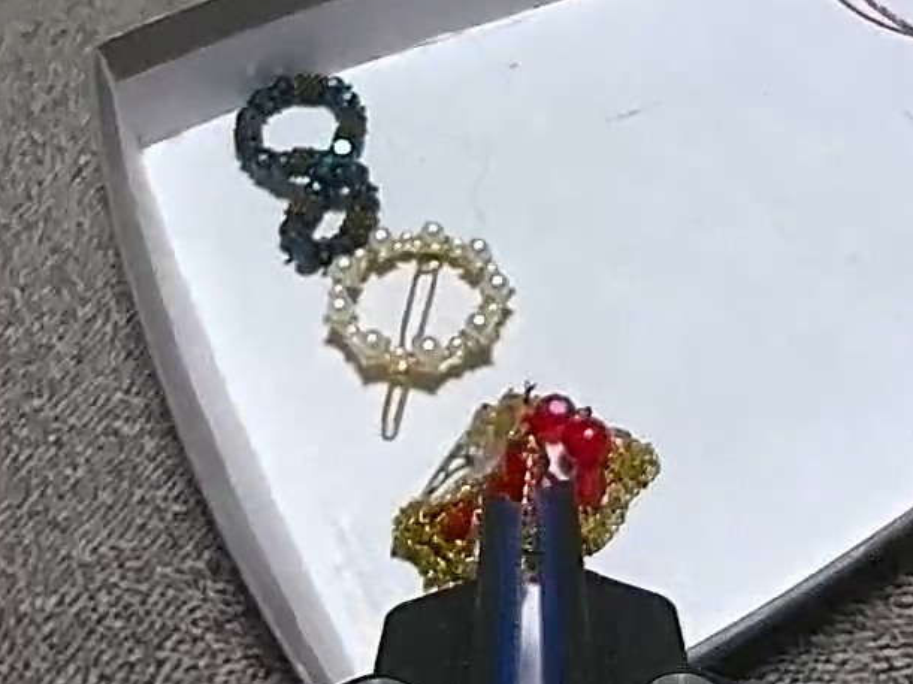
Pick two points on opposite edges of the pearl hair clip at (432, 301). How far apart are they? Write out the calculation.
Actual size ≈ 4.0 cm
Edges: (350, 363), (493, 257)
Size in pixels = √((493 - 350)² + (363 - 257)²) = 178 px
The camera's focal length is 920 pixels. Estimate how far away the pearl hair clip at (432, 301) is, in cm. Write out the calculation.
Distance from the camera = focal length × actual size / size in pixels = 920 × 4.0 / 178 = 20.7 cm
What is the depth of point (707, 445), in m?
0.18
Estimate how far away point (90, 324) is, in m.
0.20
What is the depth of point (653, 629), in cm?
9.6
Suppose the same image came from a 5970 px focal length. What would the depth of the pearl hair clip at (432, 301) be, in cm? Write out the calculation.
Distance from the camera = focal length × actual size / size in pixels = 5970 × 4.0 / 178 = 134.2 cm
